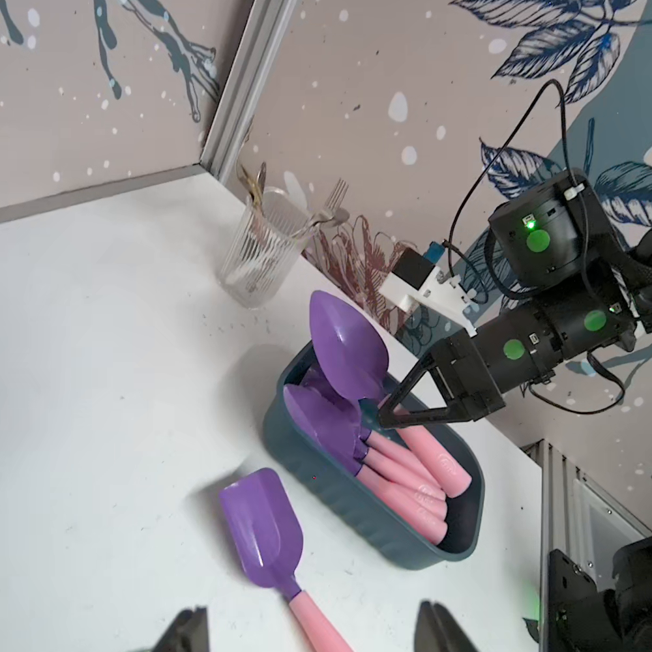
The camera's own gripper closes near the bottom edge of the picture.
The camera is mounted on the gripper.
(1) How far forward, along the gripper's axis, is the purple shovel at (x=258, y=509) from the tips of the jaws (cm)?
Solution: About 22 centimetres
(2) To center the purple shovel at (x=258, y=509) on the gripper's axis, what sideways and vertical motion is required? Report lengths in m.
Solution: 0.05 metres left / 0.18 metres down
